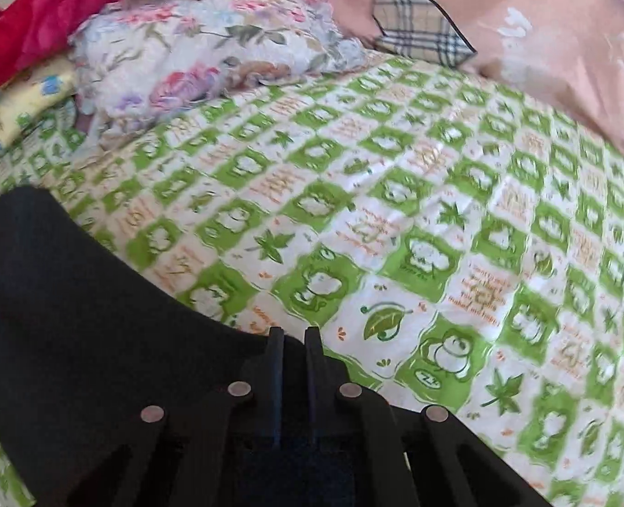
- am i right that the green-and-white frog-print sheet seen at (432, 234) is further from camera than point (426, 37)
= No
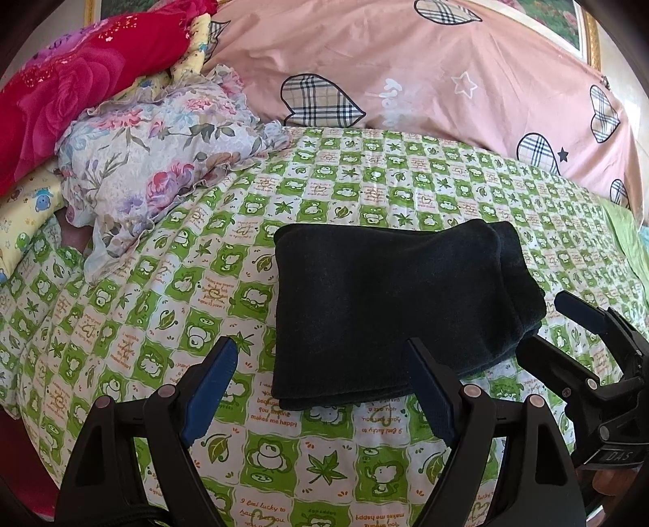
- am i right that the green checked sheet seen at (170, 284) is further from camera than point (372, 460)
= Yes
